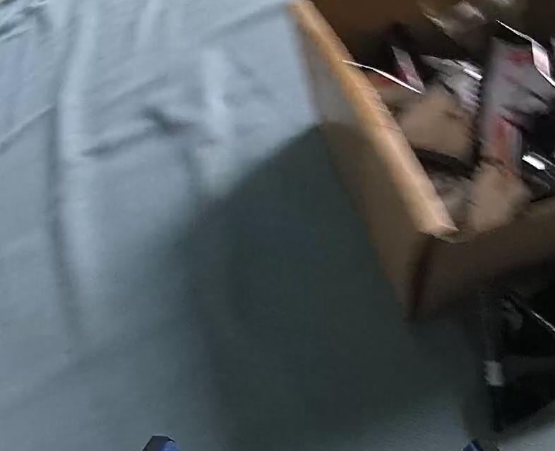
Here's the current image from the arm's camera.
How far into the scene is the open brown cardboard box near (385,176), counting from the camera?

12.5 cm.

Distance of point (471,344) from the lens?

15.5 cm.

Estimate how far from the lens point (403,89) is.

18.1 cm.

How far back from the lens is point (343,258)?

18.6 cm.

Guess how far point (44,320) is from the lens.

20.7 cm.

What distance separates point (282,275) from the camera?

18.9 cm.

